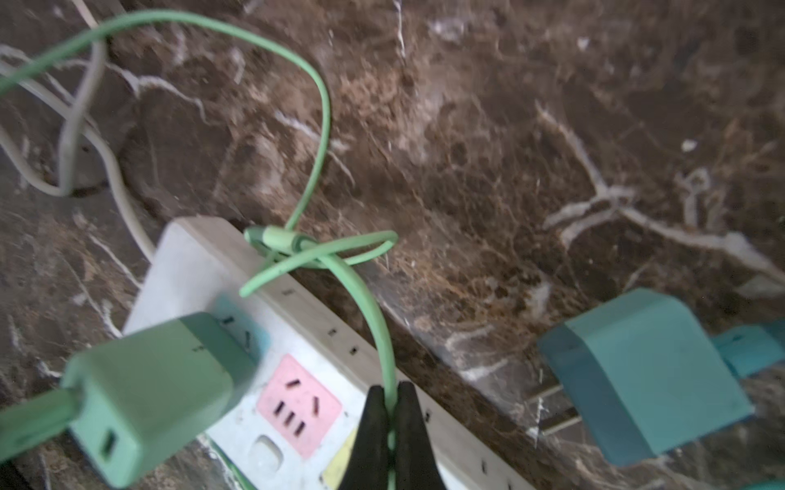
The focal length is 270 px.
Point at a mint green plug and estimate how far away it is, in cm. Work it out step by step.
Location: (148, 390)
Opposite edges: (82, 351), (164, 460)
Span in pixels = √((164 − 82)² + (460 − 351)²) = 136 px
True span ≈ 4.3 cm
Depth = focal length × true span / span in pixels = 270 × 4.3 / 136 = 8.5 cm
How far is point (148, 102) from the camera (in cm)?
17.5
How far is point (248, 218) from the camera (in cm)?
16.0
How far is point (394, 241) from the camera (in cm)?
13.4
